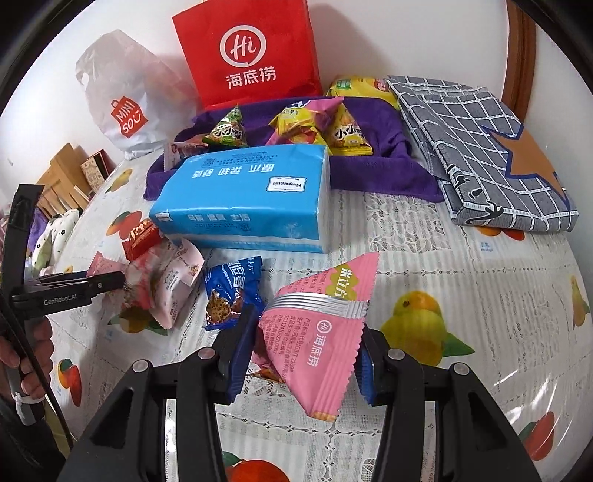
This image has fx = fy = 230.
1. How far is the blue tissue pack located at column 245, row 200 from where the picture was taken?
About 155 millimetres.
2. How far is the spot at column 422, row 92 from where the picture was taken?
About 288 millimetres.
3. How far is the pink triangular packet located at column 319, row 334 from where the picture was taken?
About 90 millimetres.
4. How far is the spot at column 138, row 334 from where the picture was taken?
About 160 millimetres.
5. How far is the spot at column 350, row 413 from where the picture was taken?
About 116 millimetres.
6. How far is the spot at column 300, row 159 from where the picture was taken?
About 171 millimetres.
